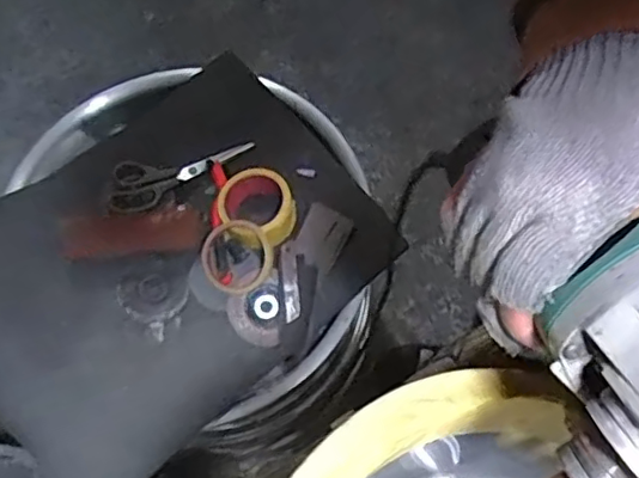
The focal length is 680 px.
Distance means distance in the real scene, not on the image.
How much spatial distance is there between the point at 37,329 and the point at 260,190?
31.4 centimetres

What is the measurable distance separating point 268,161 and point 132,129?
0.182 meters

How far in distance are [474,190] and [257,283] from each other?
0.514m

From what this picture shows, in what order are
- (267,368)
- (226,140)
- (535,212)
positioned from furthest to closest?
(226,140) > (267,368) > (535,212)

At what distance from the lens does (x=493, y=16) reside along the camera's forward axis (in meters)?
1.320

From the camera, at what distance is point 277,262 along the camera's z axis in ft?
2.676

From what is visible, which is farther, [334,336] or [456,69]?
[456,69]

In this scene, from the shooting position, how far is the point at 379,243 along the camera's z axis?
32.14 inches

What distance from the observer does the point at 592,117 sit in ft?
0.891

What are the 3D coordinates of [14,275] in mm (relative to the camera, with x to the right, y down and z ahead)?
(-377, 45, 842)

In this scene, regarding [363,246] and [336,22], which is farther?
[336,22]

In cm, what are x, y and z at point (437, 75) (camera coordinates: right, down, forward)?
(22.5, -31.1, 129.7)

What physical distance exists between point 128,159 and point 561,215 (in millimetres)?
675

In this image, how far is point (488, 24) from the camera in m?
1.317

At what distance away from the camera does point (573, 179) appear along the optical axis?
26.2 cm

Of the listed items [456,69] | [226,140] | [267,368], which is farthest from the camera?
[456,69]

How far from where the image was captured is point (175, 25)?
134.2 centimetres

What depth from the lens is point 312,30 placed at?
1.334 m

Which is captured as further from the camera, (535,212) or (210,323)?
(210,323)

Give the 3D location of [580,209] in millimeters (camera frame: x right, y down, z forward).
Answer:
(100, -11, 259)

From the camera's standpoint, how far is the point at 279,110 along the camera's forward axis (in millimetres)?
885

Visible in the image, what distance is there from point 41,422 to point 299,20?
0.888 m

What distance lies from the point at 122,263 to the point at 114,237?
0.033 meters
